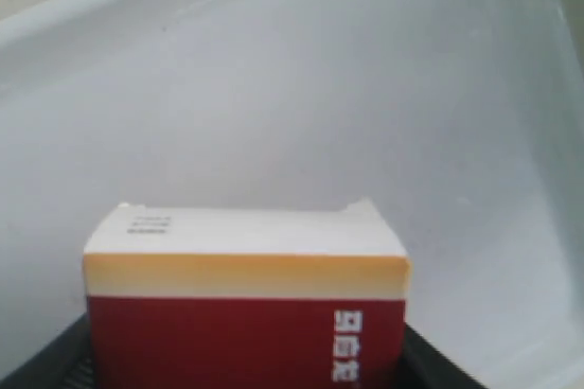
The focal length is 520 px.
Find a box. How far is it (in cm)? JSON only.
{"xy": [248, 329], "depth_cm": 9.1}
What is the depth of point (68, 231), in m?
0.163
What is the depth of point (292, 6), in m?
0.168
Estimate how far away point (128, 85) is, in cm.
16.1
